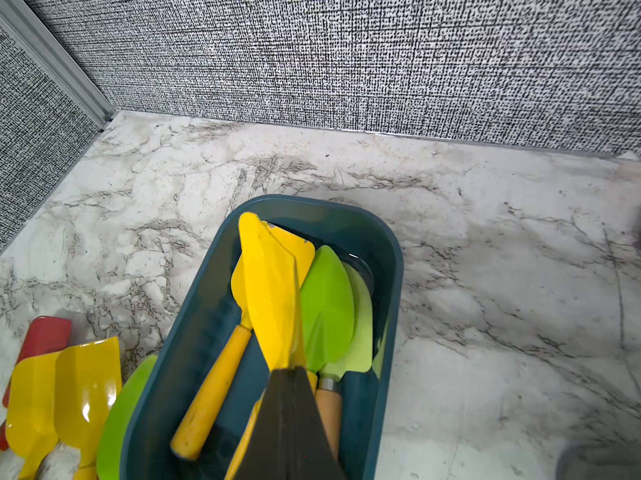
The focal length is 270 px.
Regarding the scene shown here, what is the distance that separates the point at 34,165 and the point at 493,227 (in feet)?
2.395

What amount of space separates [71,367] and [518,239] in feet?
1.498

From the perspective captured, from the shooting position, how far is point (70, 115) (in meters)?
0.462

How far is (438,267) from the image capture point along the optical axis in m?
0.278

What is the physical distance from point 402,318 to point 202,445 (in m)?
0.194

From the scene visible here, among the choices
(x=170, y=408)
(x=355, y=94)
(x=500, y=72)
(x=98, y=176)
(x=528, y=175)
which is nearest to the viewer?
(x=170, y=408)

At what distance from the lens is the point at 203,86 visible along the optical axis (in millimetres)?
409

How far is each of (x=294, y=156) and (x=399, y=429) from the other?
1.003ft

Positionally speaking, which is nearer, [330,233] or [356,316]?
[356,316]

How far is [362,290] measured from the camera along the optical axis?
0.813 ft

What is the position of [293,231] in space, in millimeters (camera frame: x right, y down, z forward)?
(-31, -9, 283)

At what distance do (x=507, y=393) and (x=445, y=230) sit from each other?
0.137m

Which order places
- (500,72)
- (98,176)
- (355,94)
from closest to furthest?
1. (500,72)
2. (355,94)
3. (98,176)

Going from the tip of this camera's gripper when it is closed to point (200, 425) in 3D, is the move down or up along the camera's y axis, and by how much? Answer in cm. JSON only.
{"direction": "down", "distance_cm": 8.8}

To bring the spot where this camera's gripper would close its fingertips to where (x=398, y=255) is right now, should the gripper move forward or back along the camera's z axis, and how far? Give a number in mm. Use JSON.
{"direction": "forward", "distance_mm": 125}

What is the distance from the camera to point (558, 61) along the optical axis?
271mm

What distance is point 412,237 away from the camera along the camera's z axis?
295mm

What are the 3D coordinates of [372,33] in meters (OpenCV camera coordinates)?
(0.053, -0.207, 0.292)

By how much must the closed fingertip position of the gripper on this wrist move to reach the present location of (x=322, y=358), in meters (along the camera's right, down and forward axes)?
(0.012, 0.040, 0.125)

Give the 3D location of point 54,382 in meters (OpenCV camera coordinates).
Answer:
(-0.261, 0.131, 0.234)

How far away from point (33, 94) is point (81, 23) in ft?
0.499

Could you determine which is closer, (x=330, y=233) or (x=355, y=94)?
(x=330, y=233)

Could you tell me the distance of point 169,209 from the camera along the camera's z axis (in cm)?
35.7

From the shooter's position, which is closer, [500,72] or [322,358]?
[322,358]

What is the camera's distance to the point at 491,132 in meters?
0.334

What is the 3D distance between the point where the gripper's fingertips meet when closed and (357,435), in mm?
154

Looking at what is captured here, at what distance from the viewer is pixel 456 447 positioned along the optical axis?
0.711 feet
